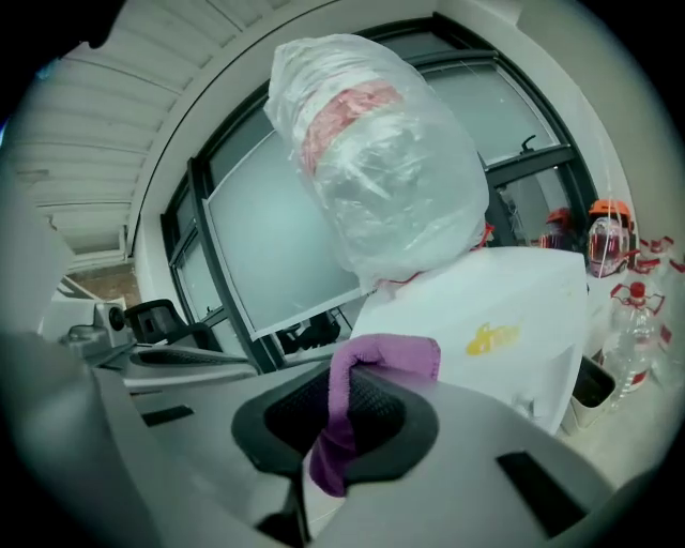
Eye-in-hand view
Is it point (428, 278) or point (436, 291) that's closer to the camera?
point (436, 291)

Now determine: point (274, 321) or point (394, 275), which is farther from the camera?
point (274, 321)

Find the distance between point (231, 248) and the camera. Report lengths in mm.
1057

Tell me how far into the scene point (420, 201) sits, measured from the camera. Report lengths in mm.
141

depth from camera for point (310, 304)
Report lengths in mm.
947

